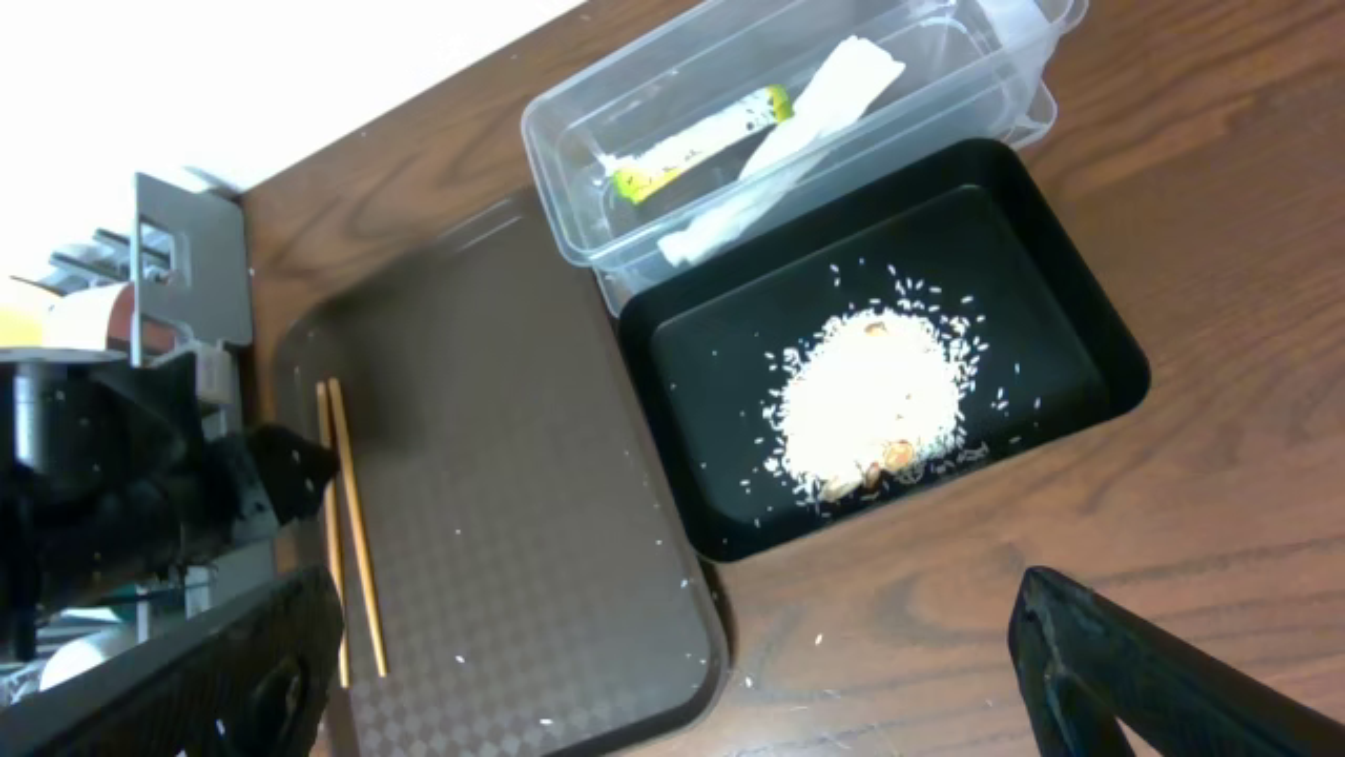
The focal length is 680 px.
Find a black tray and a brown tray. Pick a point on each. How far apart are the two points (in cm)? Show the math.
Black tray: pixel (950, 221), depth ≈ 44.5 cm
Brown tray: pixel (557, 650), depth ≈ 45.6 cm
Gap across the image ≈ 38.5 cm
Depth gap = 45.6 - 44.5 = 1.1 cm
Straight-line distance = √(gap across the image² + depth gap²) = √(38.5² + 1.1²) = 38.5 cm
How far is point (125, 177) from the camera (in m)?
0.616
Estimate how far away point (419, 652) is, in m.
0.488
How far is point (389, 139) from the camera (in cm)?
62.7
